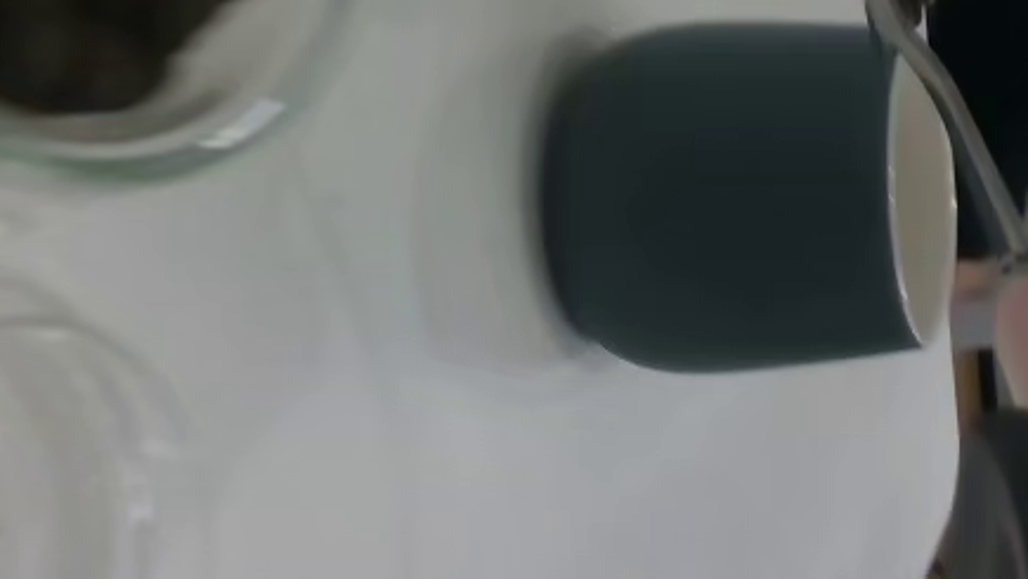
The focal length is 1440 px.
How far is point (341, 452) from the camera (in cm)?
28.1
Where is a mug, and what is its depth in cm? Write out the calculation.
Position in the image: (745, 180)
Endpoints: (746, 24), (746, 367)
Size in the image = 367 - 24 = 343 px
True size ~ 8.4 cm
Depth = focal length * true size / size in the image = 1440 * 8.4 / 343 = 35.3 cm
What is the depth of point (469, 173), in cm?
33.0
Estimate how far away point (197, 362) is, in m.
0.24
